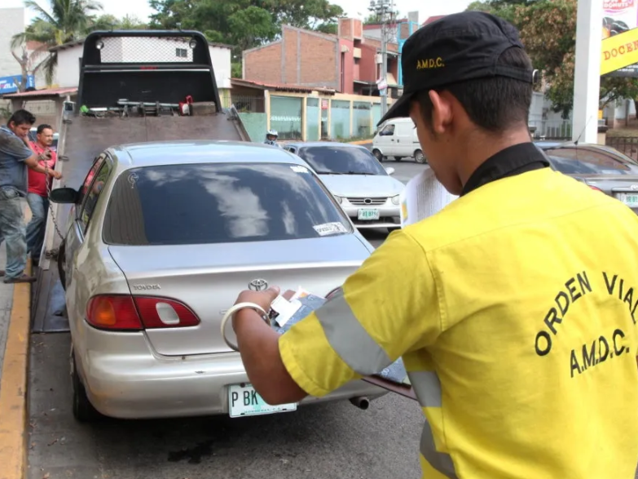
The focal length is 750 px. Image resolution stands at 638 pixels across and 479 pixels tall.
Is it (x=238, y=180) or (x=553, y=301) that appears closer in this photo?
(x=553, y=301)

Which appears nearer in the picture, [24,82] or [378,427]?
[378,427]

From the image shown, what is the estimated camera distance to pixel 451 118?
1435 millimetres

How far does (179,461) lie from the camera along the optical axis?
432 centimetres

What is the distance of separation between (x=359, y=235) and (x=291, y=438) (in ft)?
4.36

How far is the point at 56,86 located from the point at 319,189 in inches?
1655

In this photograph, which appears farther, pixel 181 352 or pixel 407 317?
pixel 181 352

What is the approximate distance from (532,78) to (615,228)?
0.33 metres

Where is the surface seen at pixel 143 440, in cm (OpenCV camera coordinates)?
(-108, 123, 462)

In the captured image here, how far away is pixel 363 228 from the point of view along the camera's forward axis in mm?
12444

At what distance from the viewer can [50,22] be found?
5083 cm

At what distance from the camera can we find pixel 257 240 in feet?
14.5

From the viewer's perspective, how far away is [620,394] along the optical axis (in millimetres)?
1475

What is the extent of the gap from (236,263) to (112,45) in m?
7.74

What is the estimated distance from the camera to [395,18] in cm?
4822

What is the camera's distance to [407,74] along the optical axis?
1.52 m

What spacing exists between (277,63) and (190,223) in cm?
5234

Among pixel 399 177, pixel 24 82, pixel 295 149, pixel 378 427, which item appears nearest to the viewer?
pixel 378 427

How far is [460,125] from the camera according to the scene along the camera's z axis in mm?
1433

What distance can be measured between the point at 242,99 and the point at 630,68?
24.1 m

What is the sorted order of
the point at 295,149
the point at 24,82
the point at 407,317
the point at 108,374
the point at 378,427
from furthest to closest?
the point at 24,82, the point at 295,149, the point at 378,427, the point at 108,374, the point at 407,317

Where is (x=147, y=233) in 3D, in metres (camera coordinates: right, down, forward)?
(-1.01, -0.03, 4.40)

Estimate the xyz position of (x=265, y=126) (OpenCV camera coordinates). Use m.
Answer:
(-2.73, -5.70, 38.10)
